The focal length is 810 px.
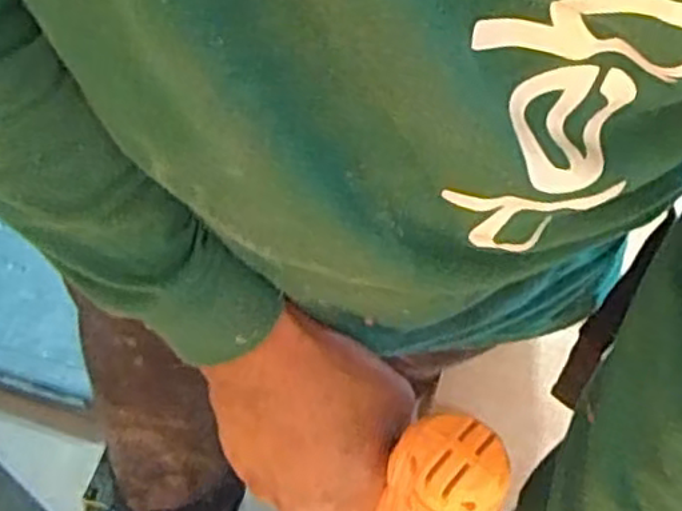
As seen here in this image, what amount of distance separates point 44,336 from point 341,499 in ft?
2.993

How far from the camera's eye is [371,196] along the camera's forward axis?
0.981 ft

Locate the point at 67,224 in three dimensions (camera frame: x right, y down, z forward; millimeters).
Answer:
(-116, -13, 339)

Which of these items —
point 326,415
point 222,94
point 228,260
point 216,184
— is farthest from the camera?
point 326,415

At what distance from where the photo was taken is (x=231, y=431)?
421 mm

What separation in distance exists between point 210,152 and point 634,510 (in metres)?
0.261

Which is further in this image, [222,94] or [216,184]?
[216,184]

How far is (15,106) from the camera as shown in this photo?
30.0 centimetres

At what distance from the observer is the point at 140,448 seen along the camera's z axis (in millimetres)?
701

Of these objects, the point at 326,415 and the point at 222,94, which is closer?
the point at 222,94

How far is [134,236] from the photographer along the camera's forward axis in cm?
34.6

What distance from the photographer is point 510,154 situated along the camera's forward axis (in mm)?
250

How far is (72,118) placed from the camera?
31.4cm

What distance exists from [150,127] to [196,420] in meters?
0.415

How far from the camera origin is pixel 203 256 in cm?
35.8

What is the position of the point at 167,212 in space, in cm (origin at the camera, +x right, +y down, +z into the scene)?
(-7.5, -1.9, 34.5)

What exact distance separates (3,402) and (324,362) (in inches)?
40.40

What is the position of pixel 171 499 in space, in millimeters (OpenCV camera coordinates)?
(-155, 219, 751)

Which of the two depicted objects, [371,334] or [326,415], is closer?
[326,415]

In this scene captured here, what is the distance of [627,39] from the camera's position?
22.8 centimetres

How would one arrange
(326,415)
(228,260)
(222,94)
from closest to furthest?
(222,94), (228,260), (326,415)

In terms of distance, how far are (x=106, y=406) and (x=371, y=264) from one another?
426mm

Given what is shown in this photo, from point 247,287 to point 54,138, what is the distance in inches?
4.34
